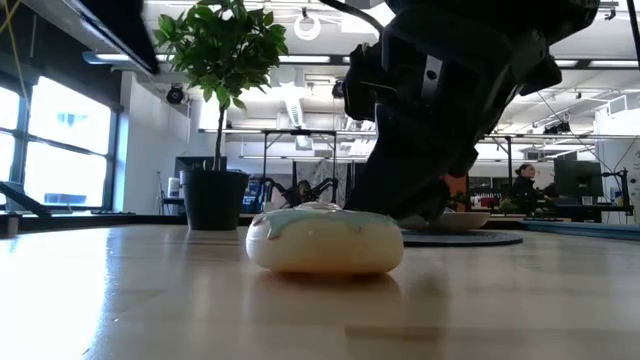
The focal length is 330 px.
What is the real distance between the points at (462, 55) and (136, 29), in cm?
26.4
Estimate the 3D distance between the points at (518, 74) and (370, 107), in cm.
10.7
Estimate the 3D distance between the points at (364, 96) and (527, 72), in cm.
11.9
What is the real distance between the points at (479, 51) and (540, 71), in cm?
16.0
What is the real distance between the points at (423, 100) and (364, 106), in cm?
8.0
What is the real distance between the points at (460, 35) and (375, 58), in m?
0.084
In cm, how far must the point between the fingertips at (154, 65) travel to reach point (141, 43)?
2.5
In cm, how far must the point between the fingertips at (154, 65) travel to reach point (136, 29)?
3.5
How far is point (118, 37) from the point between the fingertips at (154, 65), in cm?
3.7
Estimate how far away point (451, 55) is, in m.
0.149
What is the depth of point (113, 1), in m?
0.265
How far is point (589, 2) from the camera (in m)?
0.243
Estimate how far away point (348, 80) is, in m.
0.245
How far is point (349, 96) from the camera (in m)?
0.265
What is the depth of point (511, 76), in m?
0.228
